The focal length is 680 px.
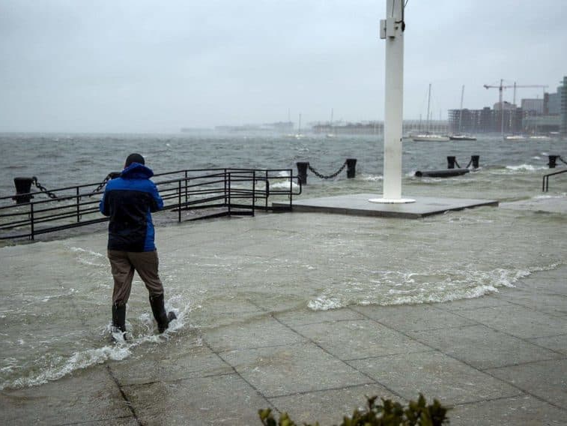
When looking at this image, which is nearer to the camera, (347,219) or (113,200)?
(113,200)

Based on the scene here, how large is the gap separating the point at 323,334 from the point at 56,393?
7.85 ft

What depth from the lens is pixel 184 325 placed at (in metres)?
6.65

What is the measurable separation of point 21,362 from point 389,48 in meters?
12.0

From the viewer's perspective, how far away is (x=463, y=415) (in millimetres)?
4367

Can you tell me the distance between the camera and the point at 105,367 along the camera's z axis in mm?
5525

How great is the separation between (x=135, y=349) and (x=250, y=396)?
62.3 inches

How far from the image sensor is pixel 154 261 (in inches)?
245

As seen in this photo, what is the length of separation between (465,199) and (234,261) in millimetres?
11518

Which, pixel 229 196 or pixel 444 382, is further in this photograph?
pixel 229 196

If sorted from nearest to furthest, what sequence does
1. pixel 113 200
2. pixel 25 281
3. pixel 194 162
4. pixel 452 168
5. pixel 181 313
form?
pixel 113 200 → pixel 181 313 → pixel 25 281 → pixel 452 168 → pixel 194 162

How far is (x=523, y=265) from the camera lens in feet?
31.8

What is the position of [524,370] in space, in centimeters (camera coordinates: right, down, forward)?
(185, 121, 521)

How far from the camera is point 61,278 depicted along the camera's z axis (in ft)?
30.4

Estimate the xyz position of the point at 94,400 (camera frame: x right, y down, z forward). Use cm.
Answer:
(-131, 130, 476)

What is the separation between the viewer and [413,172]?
43279 mm

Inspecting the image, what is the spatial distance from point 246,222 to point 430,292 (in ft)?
25.5

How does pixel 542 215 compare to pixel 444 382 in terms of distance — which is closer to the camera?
pixel 444 382

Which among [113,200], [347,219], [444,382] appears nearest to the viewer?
[444,382]

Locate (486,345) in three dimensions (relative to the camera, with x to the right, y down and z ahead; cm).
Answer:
(176, 115, 589)

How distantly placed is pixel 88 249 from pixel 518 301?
749cm

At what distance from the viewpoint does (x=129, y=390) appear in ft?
16.2

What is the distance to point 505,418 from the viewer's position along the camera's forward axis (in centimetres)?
430
